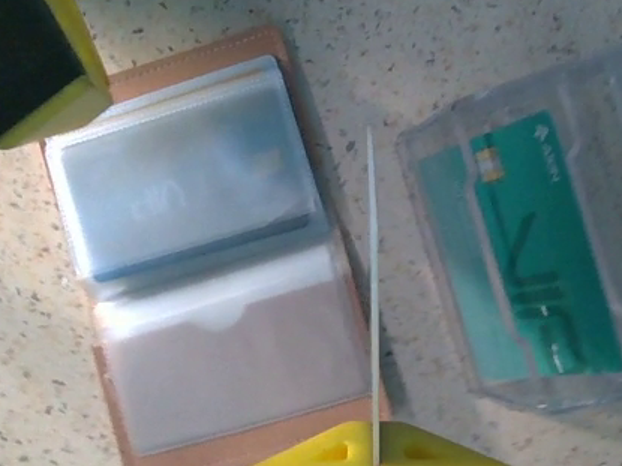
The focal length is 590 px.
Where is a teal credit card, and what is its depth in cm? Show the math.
Location: (525, 198)
Opposite edges: (481, 135), (553, 374)
Apparent size = √((553 − 481)² + (374 − 135)²) = 250 px
Real size ≈ 8.5 cm
Distance = focal length × real size / apparent size = 590 × 8.5 / 250 = 20.1 cm
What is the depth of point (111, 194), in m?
0.22
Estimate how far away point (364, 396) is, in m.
0.22
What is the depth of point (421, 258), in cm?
22.8
